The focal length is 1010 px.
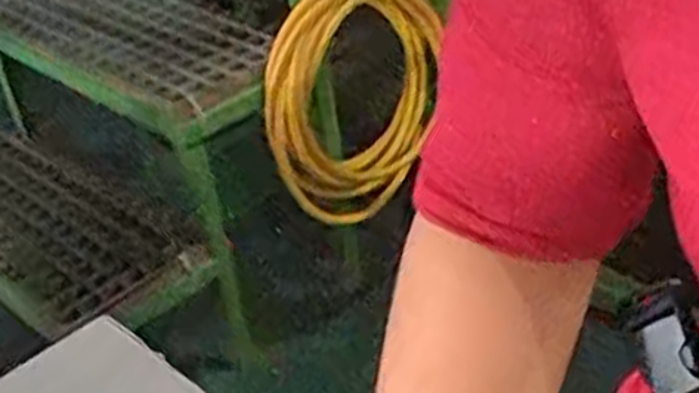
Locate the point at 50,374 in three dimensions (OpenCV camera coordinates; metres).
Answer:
(-0.250, 0.149, 0.857)

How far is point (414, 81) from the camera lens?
182.9 centimetres

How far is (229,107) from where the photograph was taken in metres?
1.62

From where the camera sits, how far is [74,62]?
7.603 ft

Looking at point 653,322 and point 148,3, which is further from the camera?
point 148,3

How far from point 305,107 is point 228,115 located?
0.413 feet

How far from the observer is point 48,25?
7.783 ft

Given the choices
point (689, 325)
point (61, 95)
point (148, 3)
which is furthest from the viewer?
point (148, 3)

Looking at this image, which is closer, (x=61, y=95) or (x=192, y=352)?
(x=192, y=352)

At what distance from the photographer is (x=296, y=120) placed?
1.58 m

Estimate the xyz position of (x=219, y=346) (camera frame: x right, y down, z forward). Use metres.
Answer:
(-0.203, 0.234, 1.585)

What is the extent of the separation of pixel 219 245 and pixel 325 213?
0.19 metres

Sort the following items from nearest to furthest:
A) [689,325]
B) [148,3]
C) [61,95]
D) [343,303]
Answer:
1. [689,325]
2. [343,303]
3. [61,95]
4. [148,3]

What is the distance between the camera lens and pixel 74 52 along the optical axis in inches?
92.83

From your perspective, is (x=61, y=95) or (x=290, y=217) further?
(x=61, y=95)

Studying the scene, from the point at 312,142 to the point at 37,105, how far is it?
0.78m

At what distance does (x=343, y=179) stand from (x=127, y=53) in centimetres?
98.4

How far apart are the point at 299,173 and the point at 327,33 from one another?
226mm

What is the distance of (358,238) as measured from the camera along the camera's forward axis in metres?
1.75

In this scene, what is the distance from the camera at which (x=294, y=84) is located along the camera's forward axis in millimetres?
1578

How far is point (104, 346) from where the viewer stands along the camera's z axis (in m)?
0.89

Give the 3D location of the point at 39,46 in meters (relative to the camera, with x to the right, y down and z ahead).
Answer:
(-0.689, -0.333, 2.282)

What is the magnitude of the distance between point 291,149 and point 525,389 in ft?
4.09
